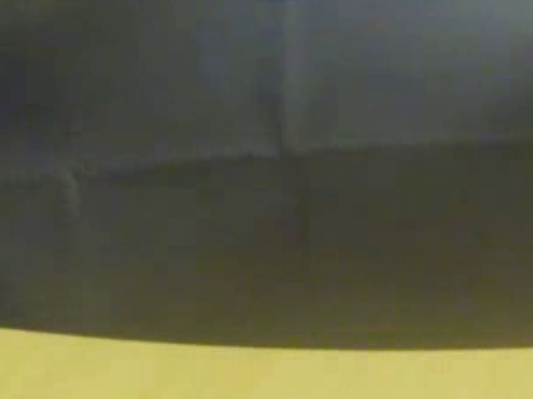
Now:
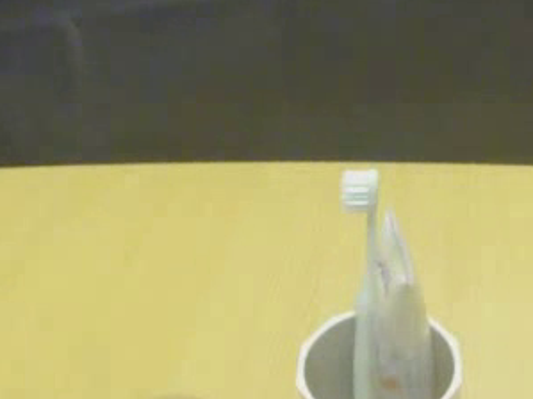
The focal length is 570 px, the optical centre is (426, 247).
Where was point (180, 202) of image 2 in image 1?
[178, 383]
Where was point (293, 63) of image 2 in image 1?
[306, 228]
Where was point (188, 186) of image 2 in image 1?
[188, 365]
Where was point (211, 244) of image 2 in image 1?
out of view
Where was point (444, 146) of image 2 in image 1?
[480, 320]
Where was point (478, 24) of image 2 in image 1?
[510, 177]
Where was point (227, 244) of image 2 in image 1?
out of view
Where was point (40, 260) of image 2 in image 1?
out of view
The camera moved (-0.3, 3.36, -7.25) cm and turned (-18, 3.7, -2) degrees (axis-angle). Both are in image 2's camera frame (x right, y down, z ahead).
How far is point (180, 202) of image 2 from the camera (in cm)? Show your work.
Match in image 1: (178, 383)
Lens distortion: too large to triangulate
Depth by eye ≈ 52.3 cm
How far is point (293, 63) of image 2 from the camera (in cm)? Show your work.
Match in image 1: (306, 228)
Lens distortion: too large to triangulate
Depth by eye ≈ 58.2 cm
